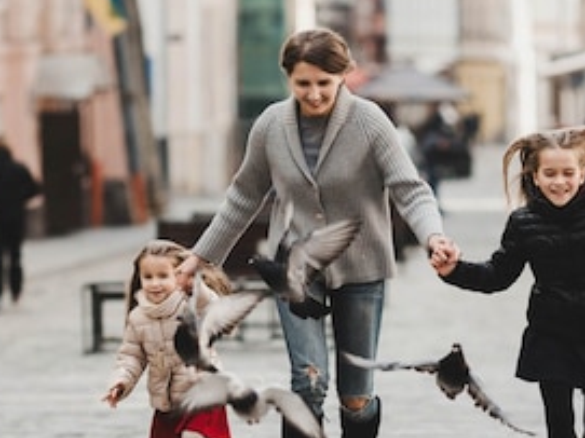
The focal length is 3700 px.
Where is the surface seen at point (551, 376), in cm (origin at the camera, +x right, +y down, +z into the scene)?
(91, 55, 1293)

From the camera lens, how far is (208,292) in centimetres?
1325

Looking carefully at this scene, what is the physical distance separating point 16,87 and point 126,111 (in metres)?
5.09

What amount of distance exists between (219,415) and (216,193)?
6159cm

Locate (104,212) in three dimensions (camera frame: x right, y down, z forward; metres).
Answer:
(-2.96, -0.10, 58.35)

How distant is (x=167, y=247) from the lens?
13.7 metres

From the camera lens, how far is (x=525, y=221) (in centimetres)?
1284

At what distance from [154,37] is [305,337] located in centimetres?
5721

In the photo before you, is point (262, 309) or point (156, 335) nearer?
point (156, 335)

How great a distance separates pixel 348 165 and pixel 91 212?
145 ft

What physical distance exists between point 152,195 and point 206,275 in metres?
47.1

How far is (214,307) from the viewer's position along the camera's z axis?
12.6m

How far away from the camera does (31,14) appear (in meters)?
55.3

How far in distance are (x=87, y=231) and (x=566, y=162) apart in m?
43.1

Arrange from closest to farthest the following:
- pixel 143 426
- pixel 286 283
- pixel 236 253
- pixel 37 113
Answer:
pixel 286 283 → pixel 143 426 → pixel 236 253 → pixel 37 113

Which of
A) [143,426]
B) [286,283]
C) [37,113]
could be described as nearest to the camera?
[286,283]

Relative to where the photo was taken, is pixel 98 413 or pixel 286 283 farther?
pixel 98 413

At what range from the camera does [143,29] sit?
68317mm

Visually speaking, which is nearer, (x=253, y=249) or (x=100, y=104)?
(x=253, y=249)

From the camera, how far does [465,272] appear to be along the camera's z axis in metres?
12.7

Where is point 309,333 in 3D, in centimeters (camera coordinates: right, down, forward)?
(6, 40, 1289)

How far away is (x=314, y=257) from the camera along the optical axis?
12.5m

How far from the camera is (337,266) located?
12818 mm
